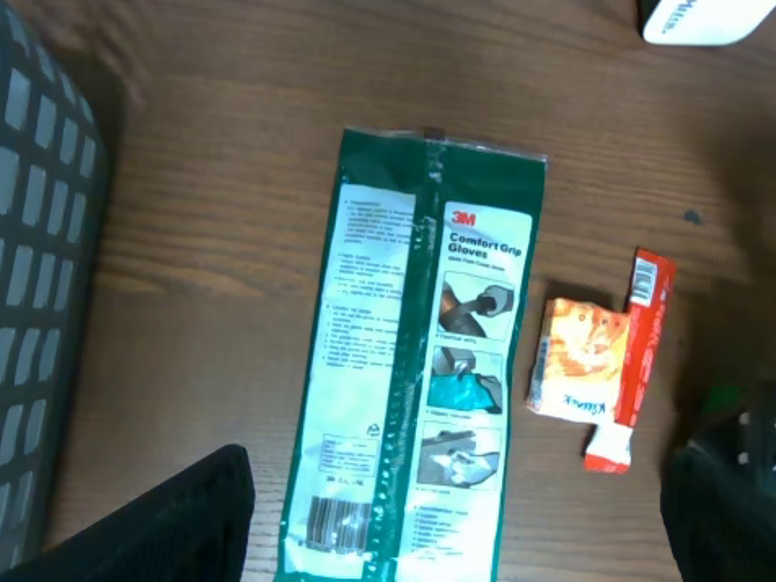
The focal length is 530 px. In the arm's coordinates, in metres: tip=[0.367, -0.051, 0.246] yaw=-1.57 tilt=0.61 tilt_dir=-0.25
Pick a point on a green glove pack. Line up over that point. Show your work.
Green glove pack: at (393, 506)
Going straight down, the gripper lands at: (384, 394)
Offset right in the picture ≈ 0.007 m
Offset up in the picture ≈ -0.067 m
Picture right, in the arm's axes = (cos(yaw), sin(yaw)) = (cos(-1.57), sin(-1.57)) = (0.001, -1.000)
Picture up, in the arm's axes = (-sin(yaw), cos(yaw)) = (1.000, 0.001)
Move = offset right * picture right + offset up * picture up = 0.007 * (0.001, -1.000) + (-0.067) * (1.000, 0.001) = (-0.067, -0.007) m
New position = tip + move = (0.367, -0.051) + (-0.067, -0.007) = (0.300, -0.058) m
Distance to move = sqrt((-0.067)^2 + (-0.007)^2) = 0.067 m
Lined up to begin with (within 0.02 m)? 0.067 >= 0.02, so no
